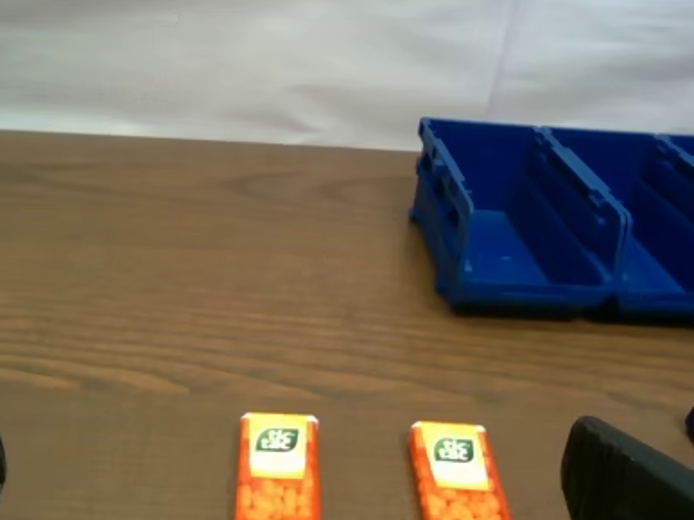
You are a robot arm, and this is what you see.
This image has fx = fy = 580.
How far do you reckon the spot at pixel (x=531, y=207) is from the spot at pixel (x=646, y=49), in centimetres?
Around 25.0 cm

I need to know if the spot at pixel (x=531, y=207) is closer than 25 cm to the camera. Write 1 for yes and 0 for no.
0

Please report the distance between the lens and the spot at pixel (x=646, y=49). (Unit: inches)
Around 23.5 in

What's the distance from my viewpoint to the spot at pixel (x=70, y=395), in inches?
Around 11.8 in

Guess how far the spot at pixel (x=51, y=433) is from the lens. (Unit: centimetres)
Around 27.9 cm

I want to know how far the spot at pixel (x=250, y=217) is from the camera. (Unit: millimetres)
Around 477 mm

